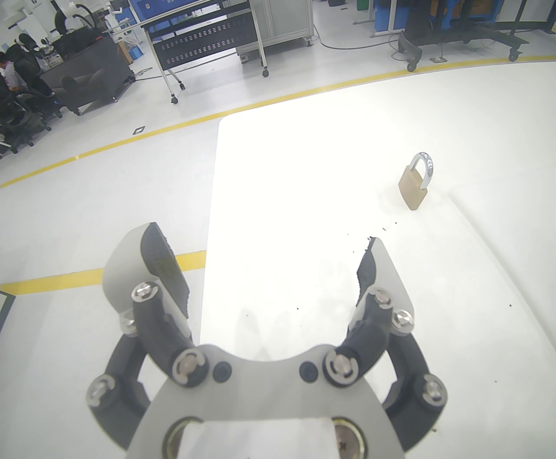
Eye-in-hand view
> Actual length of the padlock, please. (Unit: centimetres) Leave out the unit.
6.1
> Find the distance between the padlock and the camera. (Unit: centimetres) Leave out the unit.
23.5
